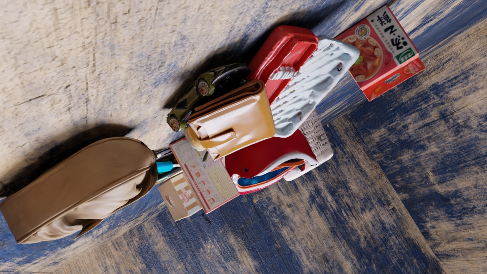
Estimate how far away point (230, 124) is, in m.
0.52
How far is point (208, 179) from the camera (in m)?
0.77
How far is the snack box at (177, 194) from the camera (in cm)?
91.4
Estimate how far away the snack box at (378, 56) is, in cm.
68.5
